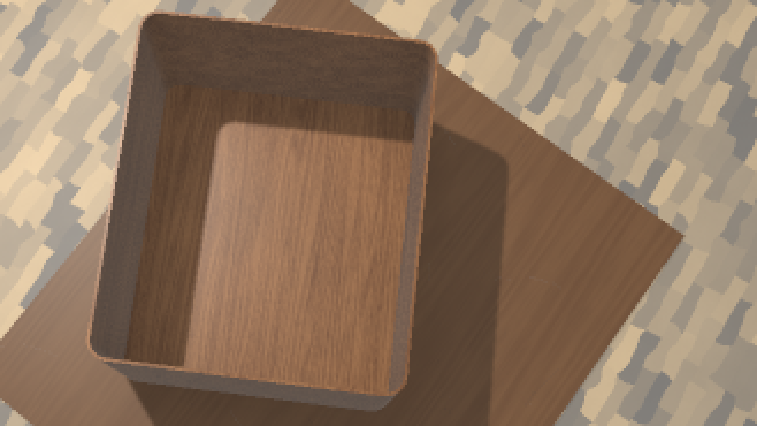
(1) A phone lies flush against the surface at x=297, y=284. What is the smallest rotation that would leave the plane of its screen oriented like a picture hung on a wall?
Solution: About 90 degrees.
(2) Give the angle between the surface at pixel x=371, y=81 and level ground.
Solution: About 90 degrees.
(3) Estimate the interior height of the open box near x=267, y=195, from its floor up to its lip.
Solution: About 14.5 cm.
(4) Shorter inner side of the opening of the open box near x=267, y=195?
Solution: About 18.5 cm.
